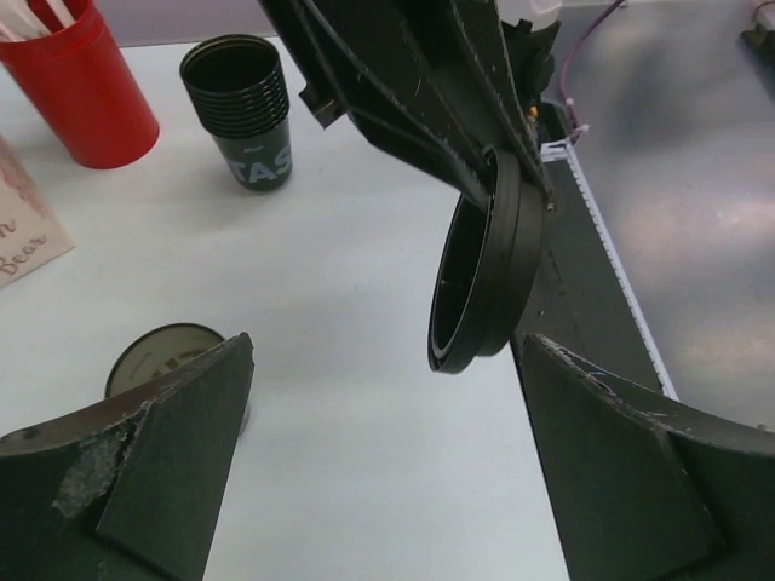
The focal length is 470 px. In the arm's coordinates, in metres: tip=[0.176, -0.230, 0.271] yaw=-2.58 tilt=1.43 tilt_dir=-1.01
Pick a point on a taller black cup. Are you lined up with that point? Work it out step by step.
Taller black cup: pixel (233, 72)
Spot straight below the gripper: (397, 488)
Error right in the picture ~ -0.154 m
Error up in the picture ~ 0.362 m
Picture right, in the arm's axes = (cos(yaw), sin(yaw)) = (cos(-2.58), sin(-2.58)) = (-0.846, -0.533)
Picture up, in the arm's axes = (-sin(yaw), cos(yaw)) = (0.533, -0.846)
Move = error right * picture right + error up * picture up = -0.154 * (-0.846, -0.533) + 0.362 * (0.533, -0.846) = (0.323, -0.224) m
Target = tip + move = (0.176, -0.230) + (0.323, -0.224) = (0.499, -0.454) m
Distance to move = sqrt(0.323**2 + (-0.224)**2) = 0.393 m
Lined up (within 0.02 m)? 0.393 >= 0.02, so no
